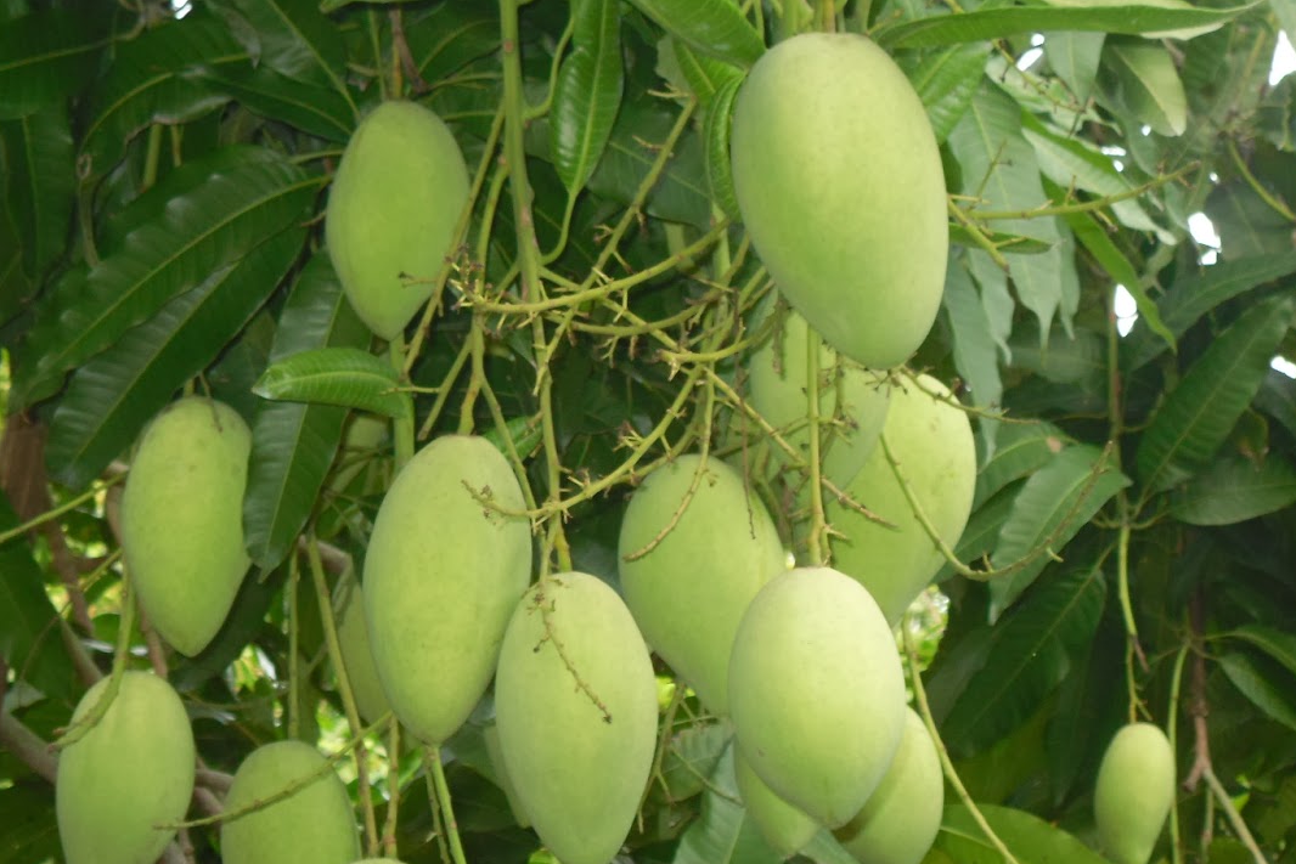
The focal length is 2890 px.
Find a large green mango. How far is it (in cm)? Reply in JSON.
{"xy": [845, 193], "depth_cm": 102.1}
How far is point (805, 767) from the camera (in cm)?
105.7
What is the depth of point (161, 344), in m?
1.418
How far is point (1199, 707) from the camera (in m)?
2.050
